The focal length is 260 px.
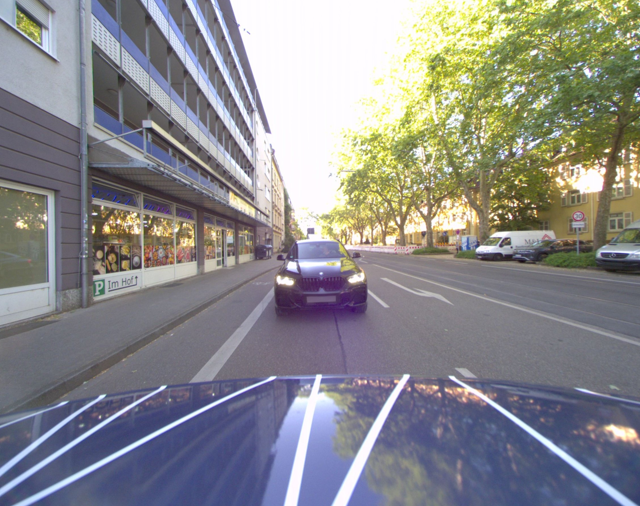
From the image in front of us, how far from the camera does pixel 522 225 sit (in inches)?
1146

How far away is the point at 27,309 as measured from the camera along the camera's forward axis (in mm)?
4714

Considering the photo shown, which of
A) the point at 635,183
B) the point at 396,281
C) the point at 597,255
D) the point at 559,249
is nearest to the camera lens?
the point at 396,281

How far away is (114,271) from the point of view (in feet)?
22.2

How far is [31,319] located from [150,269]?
3.69 meters

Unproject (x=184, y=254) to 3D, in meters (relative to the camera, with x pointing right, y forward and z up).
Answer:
(-5.58, 10.65, -0.05)

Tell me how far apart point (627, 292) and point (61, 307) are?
14773 mm

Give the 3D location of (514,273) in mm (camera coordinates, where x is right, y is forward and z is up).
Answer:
(9581, 12811, -1005)

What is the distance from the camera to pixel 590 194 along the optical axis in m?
25.5

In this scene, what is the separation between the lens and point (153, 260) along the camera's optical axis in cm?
852

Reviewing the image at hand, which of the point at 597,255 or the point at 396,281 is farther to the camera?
the point at 597,255

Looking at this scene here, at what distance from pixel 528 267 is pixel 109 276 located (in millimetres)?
21154

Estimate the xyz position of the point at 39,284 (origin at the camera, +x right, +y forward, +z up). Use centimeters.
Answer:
(-534, 495, -60)

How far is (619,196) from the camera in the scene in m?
23.3

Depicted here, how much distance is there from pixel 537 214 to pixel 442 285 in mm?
31412

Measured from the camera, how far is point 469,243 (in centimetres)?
2861

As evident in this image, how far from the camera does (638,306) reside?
20.4 feet

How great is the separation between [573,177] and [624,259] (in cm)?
2251

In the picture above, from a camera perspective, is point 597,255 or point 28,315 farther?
point 597,255

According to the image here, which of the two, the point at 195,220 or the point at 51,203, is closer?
the point at 51,203

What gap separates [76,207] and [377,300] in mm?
7548

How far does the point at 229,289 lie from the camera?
944cm

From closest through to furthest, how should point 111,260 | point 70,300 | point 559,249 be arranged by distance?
1. point 70,300
2. point 111,260
3. point 559,249
